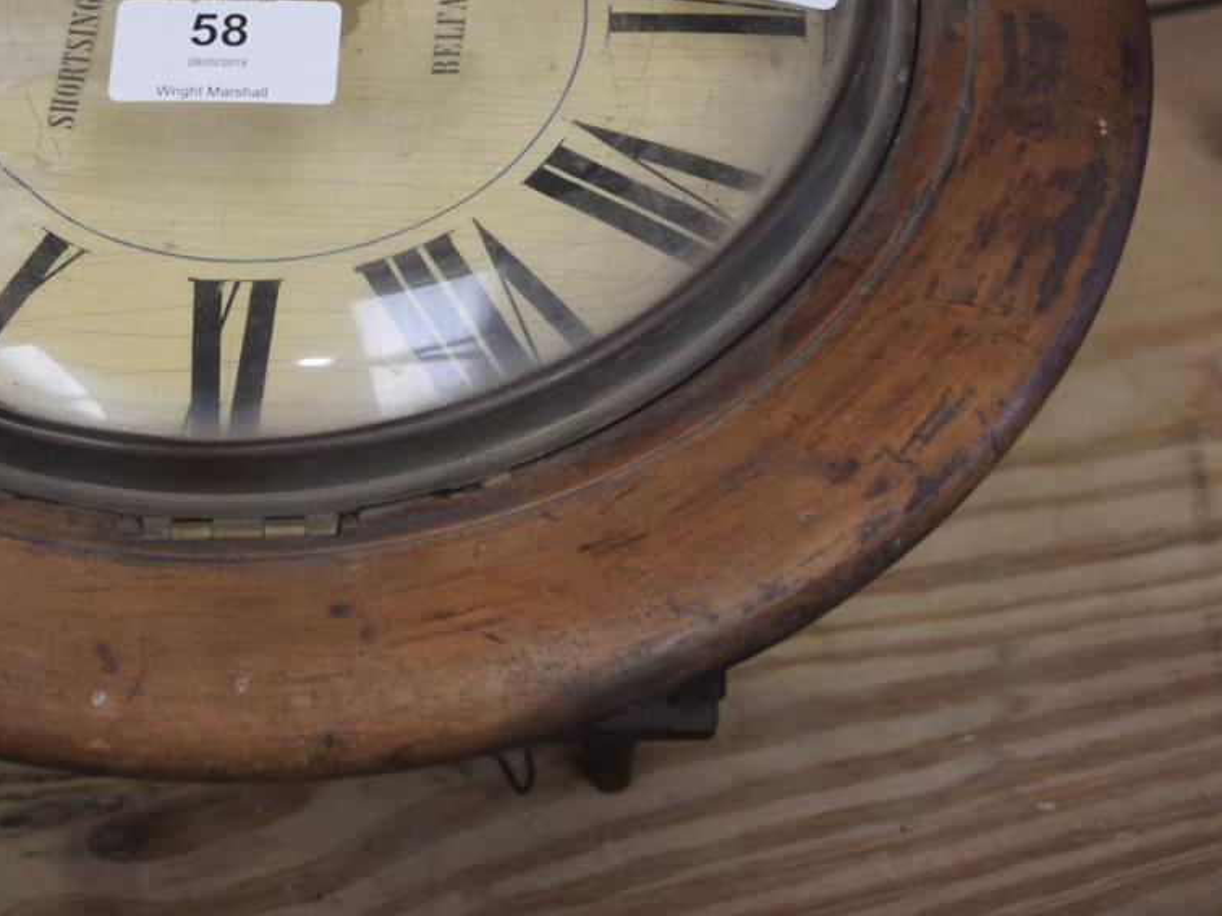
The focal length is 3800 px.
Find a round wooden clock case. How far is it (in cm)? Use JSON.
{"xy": [376, 547], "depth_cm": 62.0}
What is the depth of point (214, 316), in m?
0.65
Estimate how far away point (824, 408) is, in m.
0.63
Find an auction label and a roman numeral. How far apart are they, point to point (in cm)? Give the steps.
Auction label: at (225, 50), depth: about 67.5 cm
Roman numeral: at (640, 198), depth: about 65.4 cm
Difference in the image plane: about 7.6 cm
Depth difference = 67.5 - 65.4 = 2.1 cm
Straight-line distance = sqrt(difference in the image plane^2 + depth difference^2) = sqrt(7.6^2 + 2.1^2) = 7.9 cm
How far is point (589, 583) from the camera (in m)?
0.61
